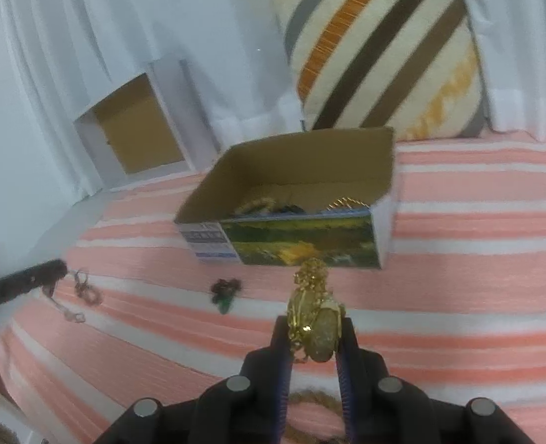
3D distance between pixel [208, 62] and pixel [377, 298]: 679 millimeters
camera range to pixel [273, 139]: 502 millimeters
range delta pixel [196, 5] minus pixel [455, 54]: 149 millimeters
additional distance pixel [307, 115] beyond pixel [377, 298]: 332 millimeters
further back: pixel [346, 271] or pixel [208, 62]: pixel [208, 62]
